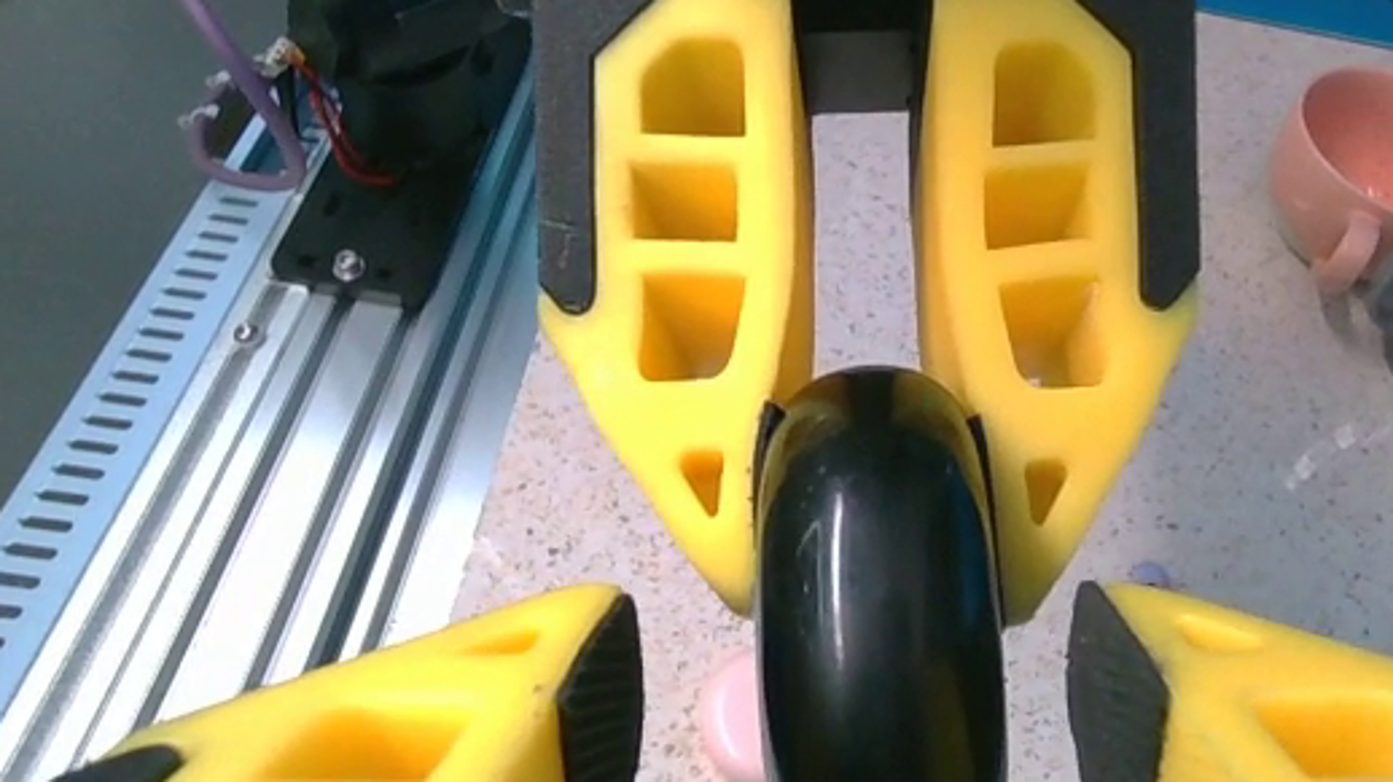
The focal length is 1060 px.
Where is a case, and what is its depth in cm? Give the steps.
Pixel: (883, 670)
Opposite edges: (756, 630), (998, 620)
Apparent size = √((998 - 756)² + (630 - 620)²) = 242 px
Real size ≈ 1.9 cm
Distance from the camera = focal length · real size / apparent size = 1060 · 1.9 / 242 = 8.3 cm
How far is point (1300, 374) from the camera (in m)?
0.539
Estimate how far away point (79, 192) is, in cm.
48.8
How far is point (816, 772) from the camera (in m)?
0.078
